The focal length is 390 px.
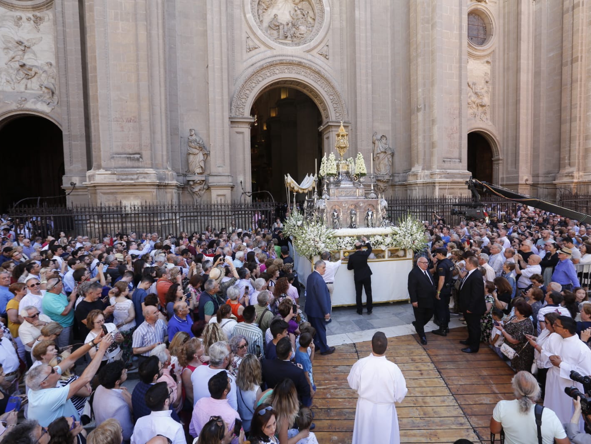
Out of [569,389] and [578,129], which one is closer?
[569,389]

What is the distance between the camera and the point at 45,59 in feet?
57.9

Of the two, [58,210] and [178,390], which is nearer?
[178,390]

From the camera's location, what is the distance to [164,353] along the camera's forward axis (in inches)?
158

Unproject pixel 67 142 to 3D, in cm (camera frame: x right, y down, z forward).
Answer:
(-1025, -359, 1777)

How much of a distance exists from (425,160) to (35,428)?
19.6 metres

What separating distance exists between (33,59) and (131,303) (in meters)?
17.3

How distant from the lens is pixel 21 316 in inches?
200

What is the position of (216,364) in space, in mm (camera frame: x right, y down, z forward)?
(-775, 1405, 3880)

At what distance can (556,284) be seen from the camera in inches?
221

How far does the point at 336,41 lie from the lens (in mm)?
20243

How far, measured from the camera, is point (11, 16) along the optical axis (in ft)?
56.8

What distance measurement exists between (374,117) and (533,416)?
19.1 metres

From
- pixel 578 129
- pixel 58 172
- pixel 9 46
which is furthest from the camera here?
pixel 58 172

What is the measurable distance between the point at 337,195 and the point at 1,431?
10.7 m

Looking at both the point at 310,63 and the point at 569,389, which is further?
the point at 310,63

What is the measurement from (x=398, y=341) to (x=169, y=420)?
195 inches

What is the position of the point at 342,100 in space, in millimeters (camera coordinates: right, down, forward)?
(2417, -6283, 20302)

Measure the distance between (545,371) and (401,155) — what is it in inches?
681

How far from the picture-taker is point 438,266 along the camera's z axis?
7.71 meters

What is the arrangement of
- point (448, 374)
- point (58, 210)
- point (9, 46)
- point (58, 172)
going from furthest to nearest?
point (58, 172)
point (9, 46)
point (58, 210)
point (448, 374)

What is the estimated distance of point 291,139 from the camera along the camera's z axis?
101 feet

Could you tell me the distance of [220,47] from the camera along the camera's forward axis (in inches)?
716
